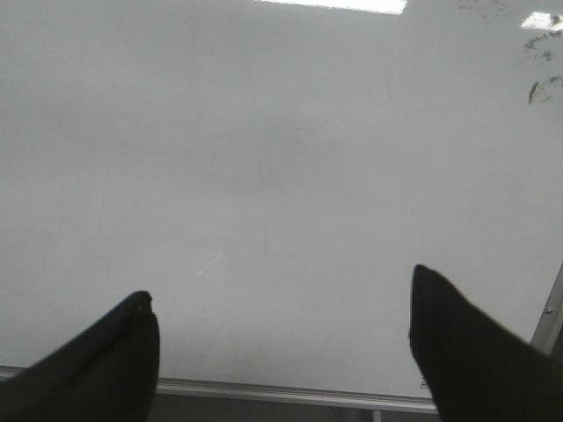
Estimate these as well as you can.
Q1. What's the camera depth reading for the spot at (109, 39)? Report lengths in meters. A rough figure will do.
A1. 0.28 m

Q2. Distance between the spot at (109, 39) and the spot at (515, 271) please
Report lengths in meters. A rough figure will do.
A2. 0.35 m

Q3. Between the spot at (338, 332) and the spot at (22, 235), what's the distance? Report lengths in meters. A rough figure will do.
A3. 0.27 m

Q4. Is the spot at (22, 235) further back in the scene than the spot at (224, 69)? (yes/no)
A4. Yes

